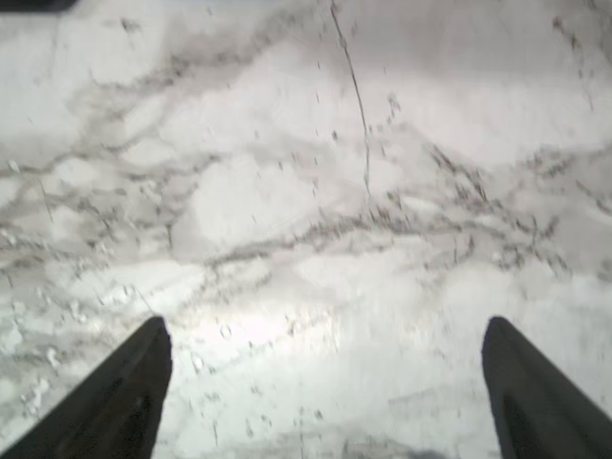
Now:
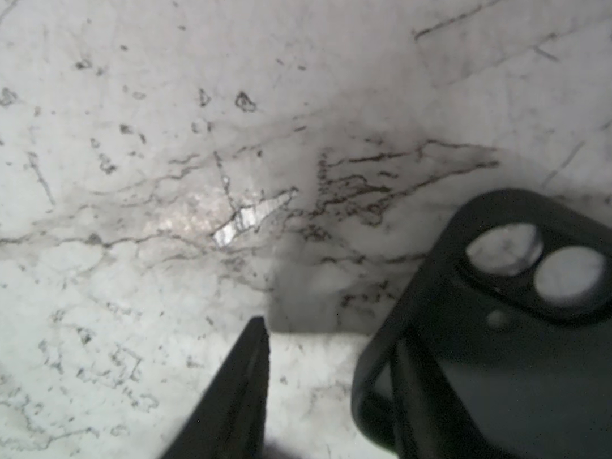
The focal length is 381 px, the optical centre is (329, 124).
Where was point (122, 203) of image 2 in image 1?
[251, 449]
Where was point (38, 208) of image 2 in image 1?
[208, 447]
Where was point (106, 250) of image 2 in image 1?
out of view
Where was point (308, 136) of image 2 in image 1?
[341, 432]
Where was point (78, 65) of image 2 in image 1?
[252, 390]
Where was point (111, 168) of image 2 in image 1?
[251, 433]
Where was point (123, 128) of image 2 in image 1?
[263, 417]
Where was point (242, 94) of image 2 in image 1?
[318, 411]
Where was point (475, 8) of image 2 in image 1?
[411, 396]
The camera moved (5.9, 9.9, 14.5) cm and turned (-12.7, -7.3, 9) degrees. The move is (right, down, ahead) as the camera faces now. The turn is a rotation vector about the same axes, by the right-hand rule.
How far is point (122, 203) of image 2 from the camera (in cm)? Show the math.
Same point in image 1: (251, 449)
Lens distortion: small, but non-square pixels can throw off triangulation
Estimated depth ≈ 9.3 cm
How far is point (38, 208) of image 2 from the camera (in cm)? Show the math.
Same point in image 1: (208, 447)
Lens distortion: small, but non-square pixels can throw off triangulation
Estimated depth ≈ 9.6 cm
